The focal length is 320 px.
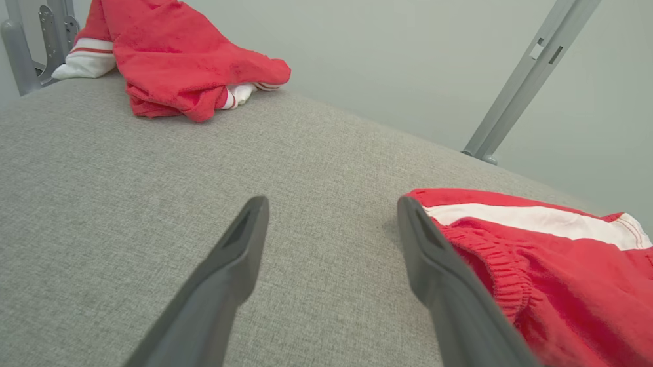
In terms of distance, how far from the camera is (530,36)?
24.03 inches

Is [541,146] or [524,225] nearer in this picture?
[524,225]

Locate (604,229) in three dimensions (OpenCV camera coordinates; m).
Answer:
(0.277, 0.045, 0.313)

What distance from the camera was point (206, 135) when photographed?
11.38 inches

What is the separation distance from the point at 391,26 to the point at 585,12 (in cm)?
35.2

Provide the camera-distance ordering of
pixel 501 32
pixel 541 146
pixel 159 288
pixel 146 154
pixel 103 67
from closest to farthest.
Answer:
pixel 159 288 → pixel 146 154 → pixel 103 67 → pixel 501 32 → pixel 541 146

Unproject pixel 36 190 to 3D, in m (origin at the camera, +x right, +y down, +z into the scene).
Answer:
(-0.190, 0.004, 0.201)

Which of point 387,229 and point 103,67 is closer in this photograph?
point 387,229

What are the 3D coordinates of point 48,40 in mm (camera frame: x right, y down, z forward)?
(-646, -334, 715)

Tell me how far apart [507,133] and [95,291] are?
793 mm

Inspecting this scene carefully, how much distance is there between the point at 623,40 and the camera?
0.587m

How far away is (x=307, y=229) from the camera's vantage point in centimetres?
23.1

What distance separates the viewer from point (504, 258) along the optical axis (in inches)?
7.15

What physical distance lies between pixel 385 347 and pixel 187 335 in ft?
0.487

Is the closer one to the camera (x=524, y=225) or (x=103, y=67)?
(x=524, y=225)

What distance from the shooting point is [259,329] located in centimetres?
17.1

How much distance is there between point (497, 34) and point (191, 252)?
2.223 ft

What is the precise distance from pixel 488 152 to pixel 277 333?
73.5cm

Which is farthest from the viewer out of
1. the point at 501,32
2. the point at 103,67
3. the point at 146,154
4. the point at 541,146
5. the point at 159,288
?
the point at 541,146

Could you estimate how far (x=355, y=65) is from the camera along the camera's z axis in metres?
0.694

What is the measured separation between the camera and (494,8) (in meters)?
0.594

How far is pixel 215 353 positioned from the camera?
0.215 ft

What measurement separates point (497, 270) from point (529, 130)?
2.201 ft
